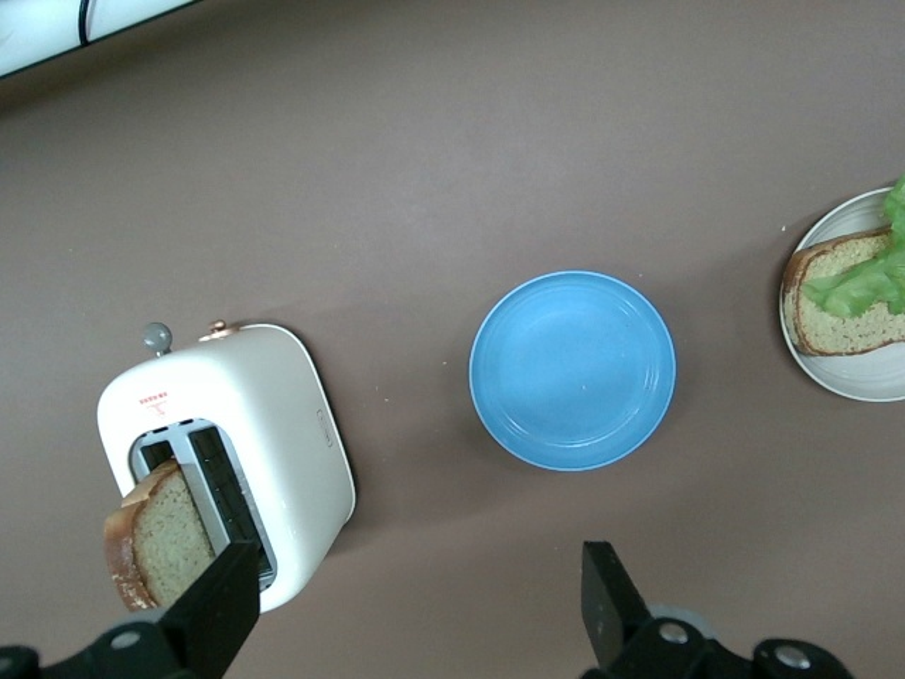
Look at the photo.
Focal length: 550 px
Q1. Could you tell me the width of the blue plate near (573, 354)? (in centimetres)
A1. Approximately 19.9 centimetres.

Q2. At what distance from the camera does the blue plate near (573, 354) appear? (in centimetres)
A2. The depth is 54.6 centimetres.

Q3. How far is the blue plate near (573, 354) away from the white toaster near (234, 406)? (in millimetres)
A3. Roughly 316 millimetres in a straight line.

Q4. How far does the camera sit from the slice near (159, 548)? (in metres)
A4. The camera is 0.387 metres from the slice near (159, 548).

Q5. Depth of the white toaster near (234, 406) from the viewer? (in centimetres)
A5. I'd estimate 41.6 centimetres.

